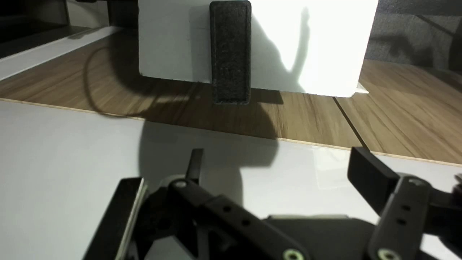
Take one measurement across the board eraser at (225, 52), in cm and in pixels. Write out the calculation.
Physical size ≈ 4.9 cm
Edge pixels: (211, 52), (250, 52)
Size in the image = 250 - 211 = 39 px
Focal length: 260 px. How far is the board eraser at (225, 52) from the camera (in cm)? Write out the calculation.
Distance = focal length · physical size / size in the image = 260 · 4.9 / 39 = 32.7 cm
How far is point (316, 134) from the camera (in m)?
0.617
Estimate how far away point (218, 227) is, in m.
0.085
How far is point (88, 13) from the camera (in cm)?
134.8
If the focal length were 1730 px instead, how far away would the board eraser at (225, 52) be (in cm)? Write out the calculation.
Distance = focal length · physical size / size in the image = 1730 · 4.9 / 39 = 217.4 cm
